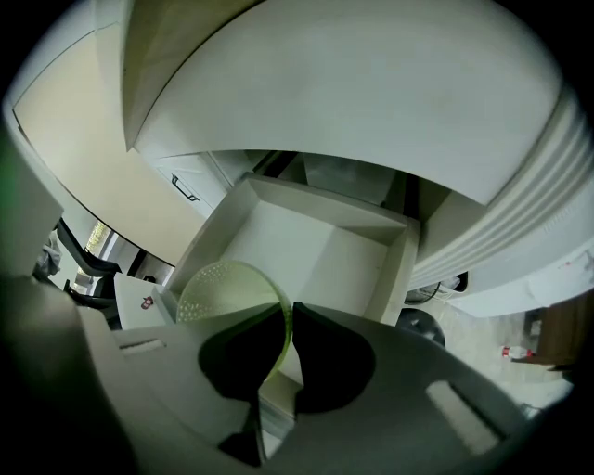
Along the viewing direction, how far away is the point at column 379, row 293?
Answer: 0.131 m
Say whether the open drawer at column 320, row 251 is located less than 0.4 m from the camera that shot this.
Answer: yes
The pale green round dish at column 224, row 288 — depth?
Answer: 0.126 m
Compute the depth of the point at column 324, row 276 in camera coordinates.
Answer: 0.175 m
how about the point at column 200, row 249, is it farther than 0.1 m from the camera
Answer: yes
